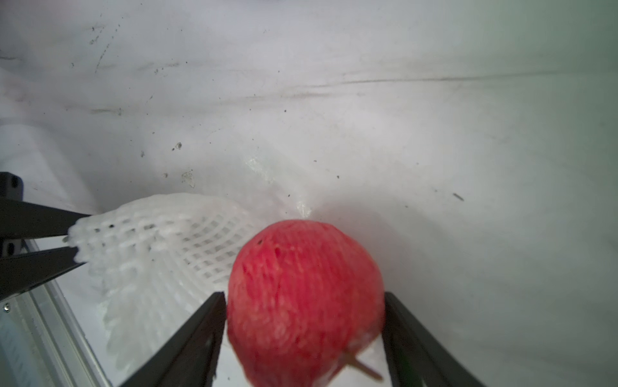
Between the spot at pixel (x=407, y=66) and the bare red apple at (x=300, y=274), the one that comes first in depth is the bare red apple at (x=300, y=274).
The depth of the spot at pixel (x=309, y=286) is seventy millimetres.
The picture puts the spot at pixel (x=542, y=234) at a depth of eighty-six millimetres.
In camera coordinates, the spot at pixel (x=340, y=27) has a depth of one hundred fourteen millimetres.
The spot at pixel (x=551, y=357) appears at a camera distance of eighty-five millimetres.
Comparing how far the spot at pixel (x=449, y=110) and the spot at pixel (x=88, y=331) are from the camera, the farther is the spot at pixel (x=88, y=331).
